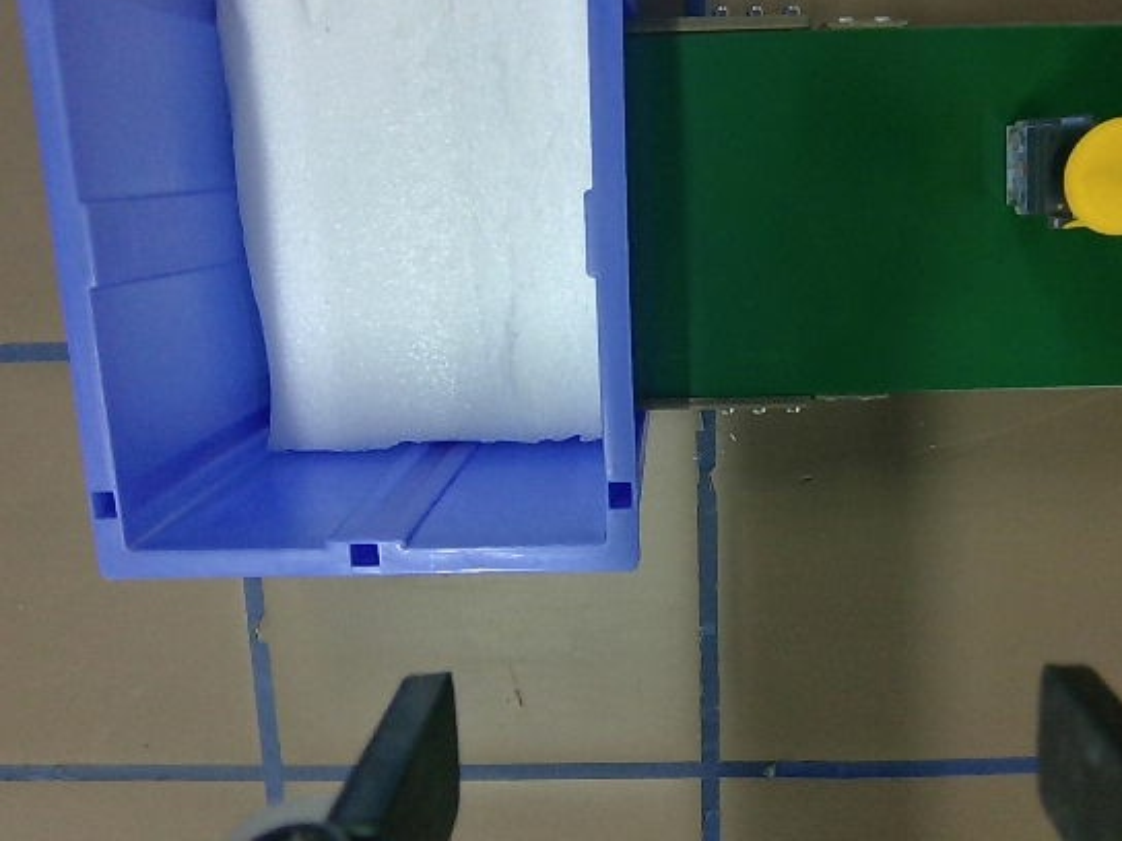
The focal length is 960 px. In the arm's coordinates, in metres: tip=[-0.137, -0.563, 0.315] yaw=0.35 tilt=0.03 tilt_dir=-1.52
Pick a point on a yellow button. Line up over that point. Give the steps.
Yellow button: at (1116, 178)
Going straight down, the gripper lands at: (704, 399)
Error right in the image ≈ 0.143 m
Error up in the image ≈ 0.089 m
Image right, in the arm's axes = (cos(yaw), sin(yaw)) = (cos(0.35), sin(0.35)) = (0.939, 0.343)
Image up, in the arm's axes = (-sin(yaw), cos(yaw)) = (-0.343, 0.939)
Move = error right · image right + error up · image up = 0.143 · (0.939, 0.343) + 0.089 · (-0.343, 0.939) = (0.104, 0.133) m
Target = tip + move = (-0.137, -0.563) + (0.104, 0.133) = (-0.033, -0.430) m
Distance to move = √(0.104² + 0.133²) = 0.169 m
Lined up already (within 0.02 m)? 0.169 ≥ 0.02, so no
